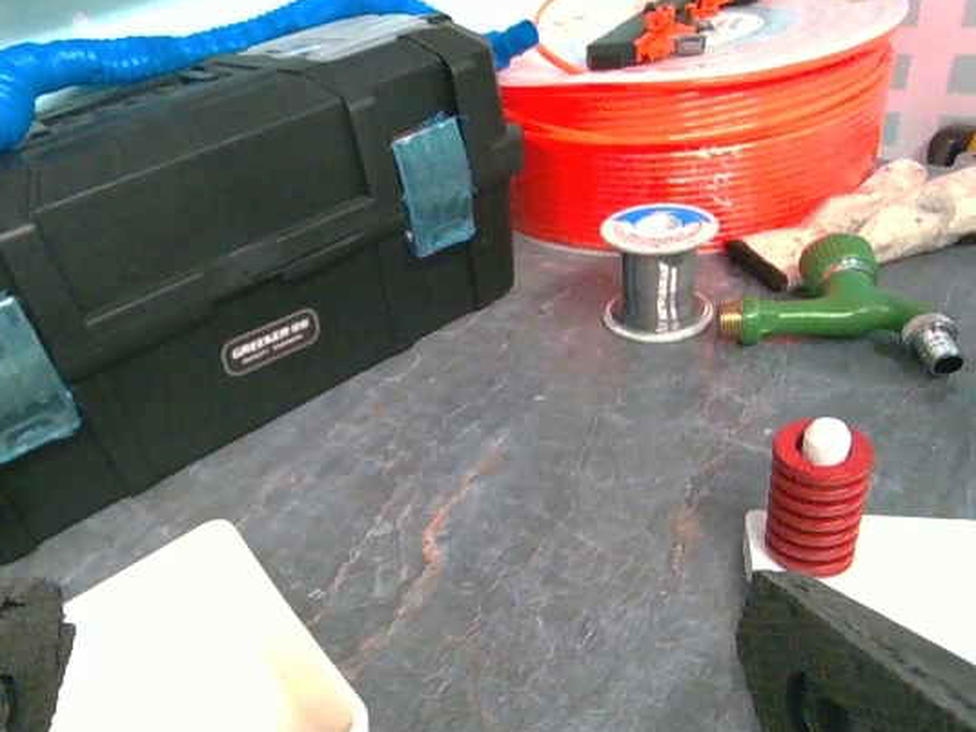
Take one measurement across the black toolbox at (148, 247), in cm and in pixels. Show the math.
True size ≈ 23.5 cm
Endpoints: (101, 95), (211, 449)
Size in pixels = √((211 − 101)² + (449 − 95)²) = 371 px
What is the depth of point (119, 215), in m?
0.334
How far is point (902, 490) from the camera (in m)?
0.306
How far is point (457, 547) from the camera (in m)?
0.334
